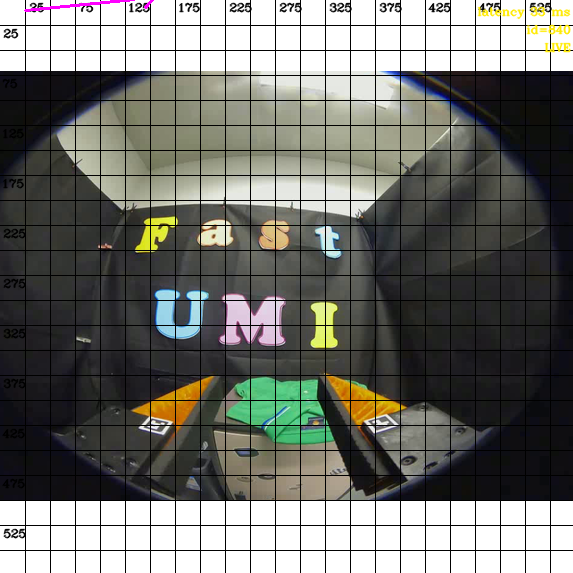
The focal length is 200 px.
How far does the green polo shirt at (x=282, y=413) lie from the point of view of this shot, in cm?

31.2

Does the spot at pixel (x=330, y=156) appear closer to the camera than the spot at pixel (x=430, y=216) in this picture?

Nope.

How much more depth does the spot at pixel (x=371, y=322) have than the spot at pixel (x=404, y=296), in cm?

19.6

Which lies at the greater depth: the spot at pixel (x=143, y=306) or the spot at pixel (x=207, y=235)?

spot at pixel (x=207, y=235)

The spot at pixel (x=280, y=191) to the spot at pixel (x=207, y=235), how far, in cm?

79.0

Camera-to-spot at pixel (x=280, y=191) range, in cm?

152.2

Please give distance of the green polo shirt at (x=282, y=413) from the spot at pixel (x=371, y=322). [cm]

95.0

